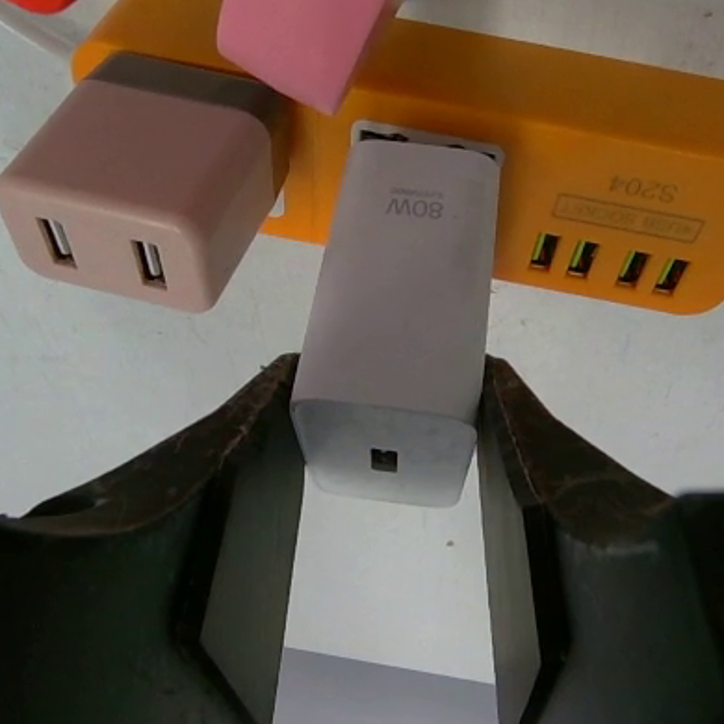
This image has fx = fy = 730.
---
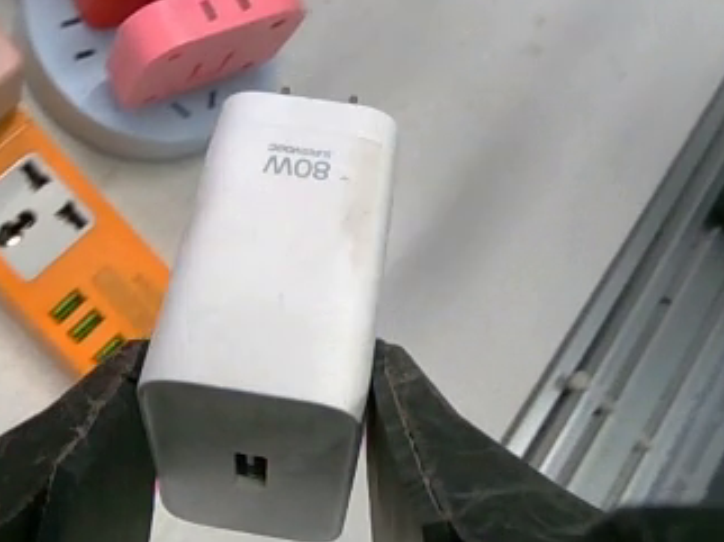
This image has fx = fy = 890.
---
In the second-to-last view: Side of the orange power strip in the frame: right.
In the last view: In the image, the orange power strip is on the left.
